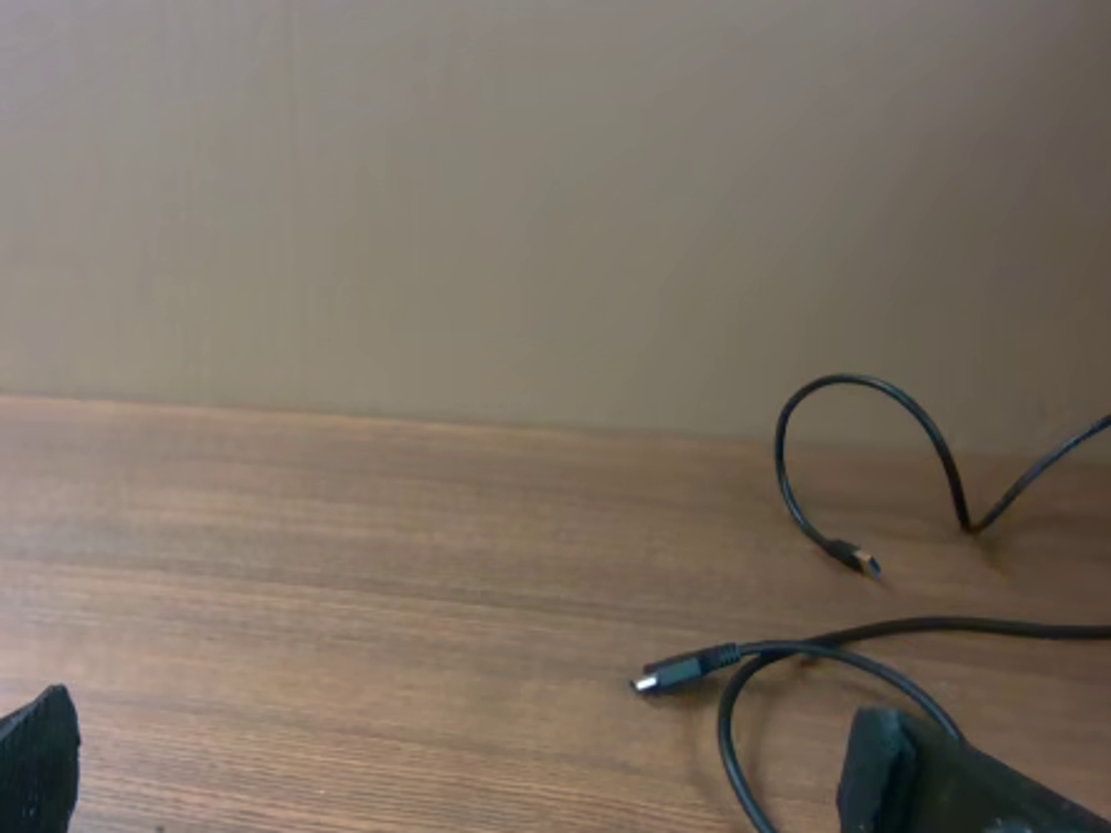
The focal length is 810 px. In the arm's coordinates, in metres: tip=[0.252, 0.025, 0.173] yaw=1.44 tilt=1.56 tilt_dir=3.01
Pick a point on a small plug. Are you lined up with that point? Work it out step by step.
Small plug: at (676, 671)
Going straight down, the gripper lands: below the image
Gap right in the image ≈ 0.095 m
Gap up in the image ≈ 0.222 m
Image right, in the arm's axes = (cos(yaw), sin(yaw)) = (cos(1.44), sin(1.44)) = (0.130, 0.991)
Image up, in the arm's axes = (-sin(yaw), cos(yaw)) = (-0.991, 0.130)
Move = gap right × image right + gap up × image up = 0.095 × (0.130, 0.991) + 0.222 × (-0.991, 0.130) = (-0.208, 0.123) m
Target = tip + move = (0.252, 0.025) + (-0.208, 0.123) = (0.044, 0.148) m
Length of the move = √((-0.208)² + 0.123²) = 0.242 m
Lined up (within 0.02 m)? 0.242 ≥ 0.02, so no
